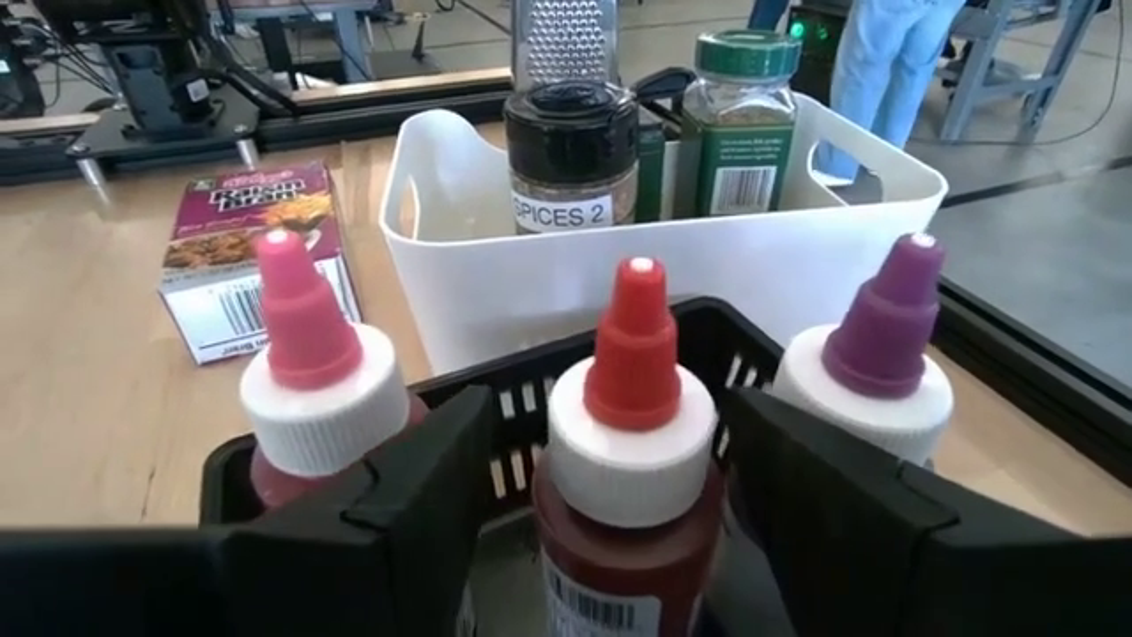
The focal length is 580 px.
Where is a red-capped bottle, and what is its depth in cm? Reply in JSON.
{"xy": [630, 383], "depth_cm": 8.3}
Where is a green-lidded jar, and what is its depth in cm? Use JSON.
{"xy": [743, 107], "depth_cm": 25.2}
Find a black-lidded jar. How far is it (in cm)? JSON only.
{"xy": [570, 151], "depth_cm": 17.8}
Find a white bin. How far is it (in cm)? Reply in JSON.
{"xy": [849, 211], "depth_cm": 18.3}
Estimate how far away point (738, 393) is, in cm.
10.4
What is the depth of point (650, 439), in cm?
8.5
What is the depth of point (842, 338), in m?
0.090
